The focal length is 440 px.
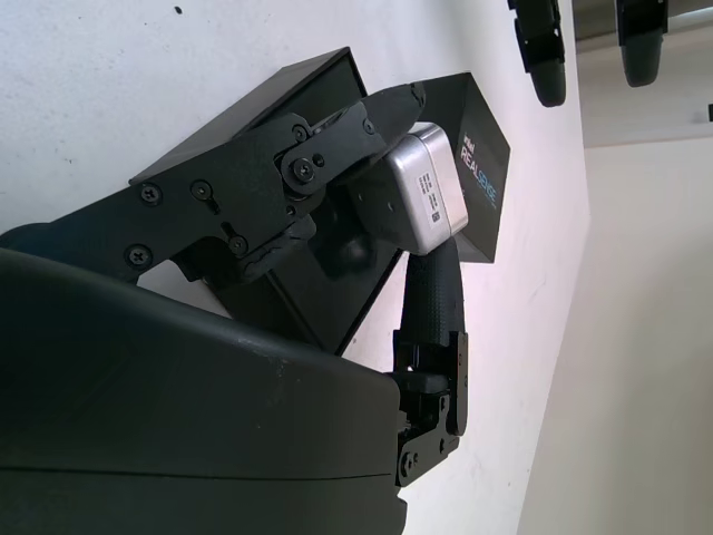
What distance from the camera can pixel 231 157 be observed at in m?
0.08

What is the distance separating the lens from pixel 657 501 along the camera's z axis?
70.6 centimetres

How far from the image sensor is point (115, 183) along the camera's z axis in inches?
5.30

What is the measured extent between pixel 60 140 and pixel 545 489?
0.85 meters

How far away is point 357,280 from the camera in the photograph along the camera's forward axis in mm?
172

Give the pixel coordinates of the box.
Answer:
[285, 269]

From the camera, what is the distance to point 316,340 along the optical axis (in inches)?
6.05

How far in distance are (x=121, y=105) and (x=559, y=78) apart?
1.290ft

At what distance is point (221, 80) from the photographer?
167 millimetres

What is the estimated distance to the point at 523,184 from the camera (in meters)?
0.50

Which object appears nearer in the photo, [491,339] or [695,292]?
[491,339]

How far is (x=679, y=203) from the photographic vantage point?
1015mm

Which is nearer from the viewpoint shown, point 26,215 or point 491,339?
point 26,215

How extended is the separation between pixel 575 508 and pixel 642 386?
0.26 meters

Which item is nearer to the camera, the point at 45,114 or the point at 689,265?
the point at 45,114

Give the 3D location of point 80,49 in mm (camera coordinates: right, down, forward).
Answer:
(-84, -64, 127)

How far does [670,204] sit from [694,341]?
14.16 inches

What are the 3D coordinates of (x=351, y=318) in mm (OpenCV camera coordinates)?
(-5, 19, 169)
